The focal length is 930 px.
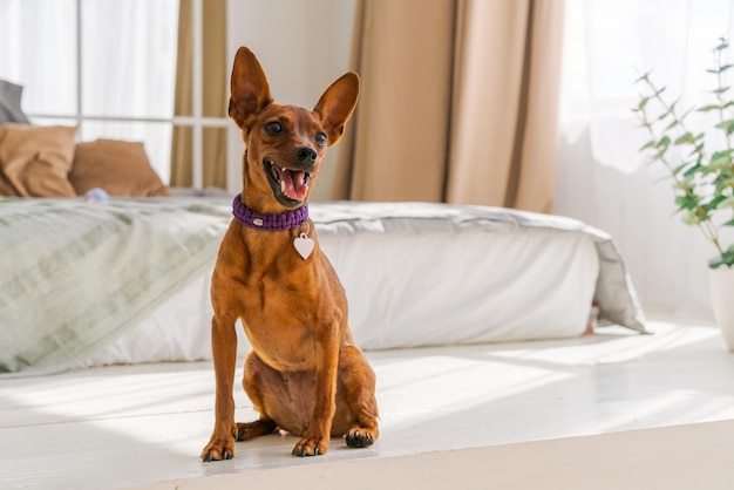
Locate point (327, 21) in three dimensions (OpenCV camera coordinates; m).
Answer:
(-0.22, -1.26, 5.27)

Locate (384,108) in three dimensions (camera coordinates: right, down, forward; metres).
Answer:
(0.08, -0.65, 4.47)

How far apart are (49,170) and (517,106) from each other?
195cm

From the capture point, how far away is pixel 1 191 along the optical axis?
11.4 ft

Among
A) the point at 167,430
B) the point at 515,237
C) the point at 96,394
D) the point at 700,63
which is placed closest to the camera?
the point at 167,430

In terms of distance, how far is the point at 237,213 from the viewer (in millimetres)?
1271

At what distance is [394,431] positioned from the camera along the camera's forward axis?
147 centimetres

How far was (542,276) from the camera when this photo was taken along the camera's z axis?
2795mm

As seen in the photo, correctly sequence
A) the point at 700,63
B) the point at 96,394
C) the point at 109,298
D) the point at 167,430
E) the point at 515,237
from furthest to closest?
the point at 700,63 → the point at 515,237 → the point at 109,298 → the point at 96,394 → the point at 167,430

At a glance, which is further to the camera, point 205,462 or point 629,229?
point 629,229

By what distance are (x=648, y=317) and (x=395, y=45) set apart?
5.96 feet

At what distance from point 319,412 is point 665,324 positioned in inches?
85.6

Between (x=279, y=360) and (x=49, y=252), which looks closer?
(x=279, y=360)

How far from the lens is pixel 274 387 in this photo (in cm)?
138

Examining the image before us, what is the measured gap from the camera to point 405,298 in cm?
261

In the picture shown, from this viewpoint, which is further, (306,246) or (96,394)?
(96,394)

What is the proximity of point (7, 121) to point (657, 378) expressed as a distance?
9.55ft

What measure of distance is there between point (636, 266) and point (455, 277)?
125 cm

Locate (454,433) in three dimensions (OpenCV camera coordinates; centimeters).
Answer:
(14, 29, 146)

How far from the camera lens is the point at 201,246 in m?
2.32

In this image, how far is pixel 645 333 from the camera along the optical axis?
114 inches

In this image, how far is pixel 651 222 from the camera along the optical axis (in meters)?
3.56

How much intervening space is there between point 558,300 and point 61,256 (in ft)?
4.72
